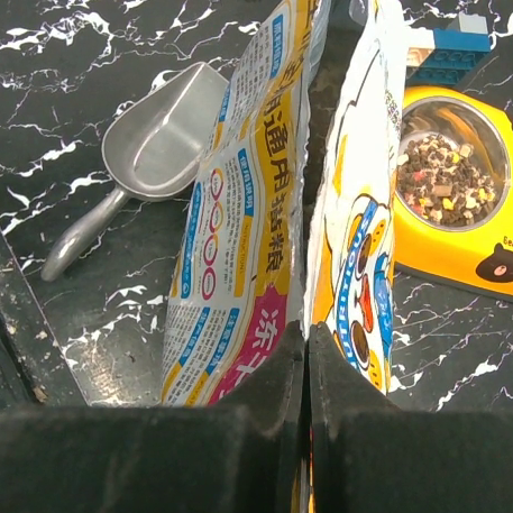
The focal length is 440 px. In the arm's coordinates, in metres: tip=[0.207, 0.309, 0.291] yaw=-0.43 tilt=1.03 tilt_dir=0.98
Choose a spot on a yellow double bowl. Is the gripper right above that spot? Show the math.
Yellow double bowl: at (505, 255)
Spot straight below the gripper: (237, 336)
Error right in the image ≈ 0.262 m
Error up in the image ≈ 0.082 m
Image right, in the arm's axes = (cos(yaw), sin(yaw)) = (cos(-0.43), sin(-0.43)) = (0.909, -0.417)
Image up, in the arm's axes = (-sin(yaw), cos(yaw)) = (0.417, 0.909)
Move = error right × image right + error up × image up = 0.262 × (0.909, -0.417) + 0.082 × (0.417, 0.909) = (0.272, -0.035) m
Target = tip + move = (0.207, 0.309) + (0.272, -0.035) = (0.479, 0.274) m
Distance to move = √(0.272² + (-0.035)²) = 0.274 m
Lined up (within 0.02 m)? 0.274 ≥ 0.02, so no
